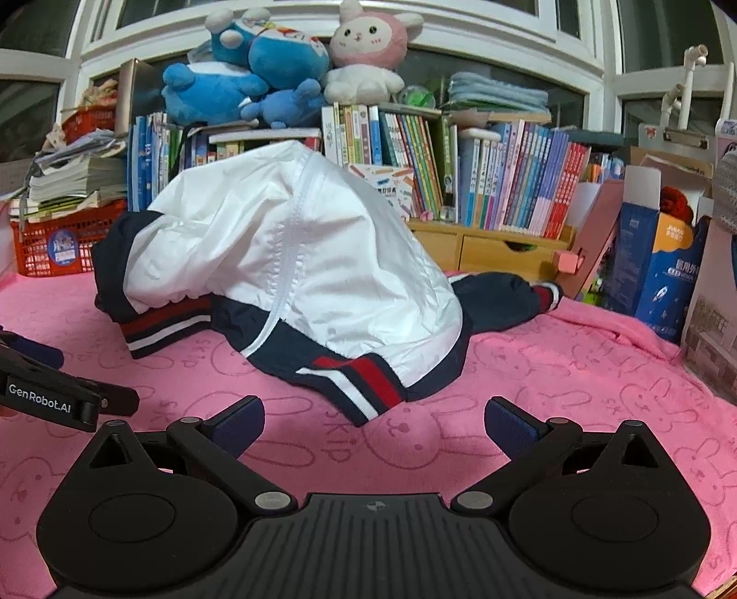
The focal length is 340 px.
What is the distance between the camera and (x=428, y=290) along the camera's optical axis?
0.973ft

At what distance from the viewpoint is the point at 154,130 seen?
43.8cm

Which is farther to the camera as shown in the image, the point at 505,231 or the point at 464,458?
the point at 505,231

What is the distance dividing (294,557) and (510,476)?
0.046m

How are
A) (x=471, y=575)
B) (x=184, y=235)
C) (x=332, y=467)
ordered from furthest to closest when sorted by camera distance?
(x=184, y=235)
(x=332, y=467)
(x=471, y=575)

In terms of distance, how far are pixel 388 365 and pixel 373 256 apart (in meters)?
0.087

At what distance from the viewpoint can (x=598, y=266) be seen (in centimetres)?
48.4

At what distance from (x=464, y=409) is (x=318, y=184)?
0.221 meters

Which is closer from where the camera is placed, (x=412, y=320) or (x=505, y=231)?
(x=412, y=320)

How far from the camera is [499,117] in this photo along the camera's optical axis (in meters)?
0.554

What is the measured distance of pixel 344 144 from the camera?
1.845ft

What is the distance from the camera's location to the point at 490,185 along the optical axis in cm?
57.5

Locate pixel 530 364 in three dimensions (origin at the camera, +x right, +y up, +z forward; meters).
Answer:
(0.170, -0.049, 0.351)

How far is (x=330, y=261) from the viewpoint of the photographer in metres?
0.285

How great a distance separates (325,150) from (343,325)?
40.7 cm

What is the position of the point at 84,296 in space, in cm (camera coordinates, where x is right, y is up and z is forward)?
(-48.2, 3.7, 42.2)

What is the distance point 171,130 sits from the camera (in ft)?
1.494

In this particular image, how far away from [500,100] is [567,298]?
0.403 metres

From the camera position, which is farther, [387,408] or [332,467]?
[387,408]

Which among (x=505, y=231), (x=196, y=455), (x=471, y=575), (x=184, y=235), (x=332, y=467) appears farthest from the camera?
(x=505, y=231)

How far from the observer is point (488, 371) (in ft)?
1.088

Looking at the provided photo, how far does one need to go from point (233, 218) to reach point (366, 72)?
0.456 meters

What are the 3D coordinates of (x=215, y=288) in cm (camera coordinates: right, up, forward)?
(-15.3, 3.0, 30.6)
